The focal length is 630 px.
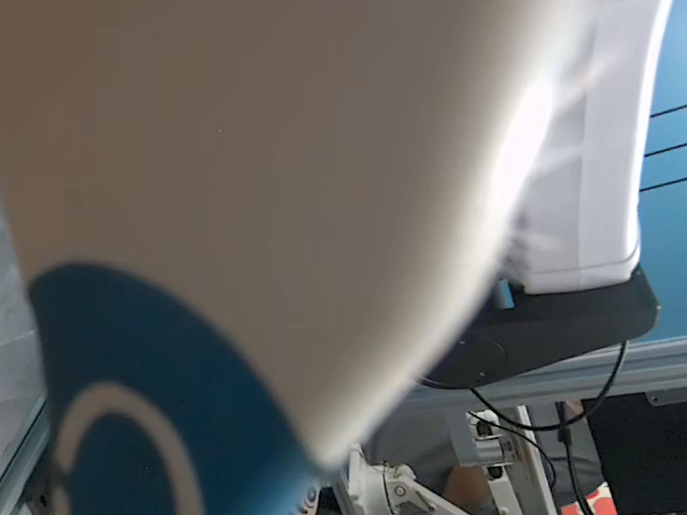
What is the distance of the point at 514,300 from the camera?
15.27 inches

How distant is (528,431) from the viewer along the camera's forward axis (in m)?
1.061

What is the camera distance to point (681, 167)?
2.590 ft

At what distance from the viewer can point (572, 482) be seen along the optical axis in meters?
1.067

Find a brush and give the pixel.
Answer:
[246,88]

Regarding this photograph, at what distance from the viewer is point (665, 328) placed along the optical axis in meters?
0.877

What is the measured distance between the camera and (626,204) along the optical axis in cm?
35.5
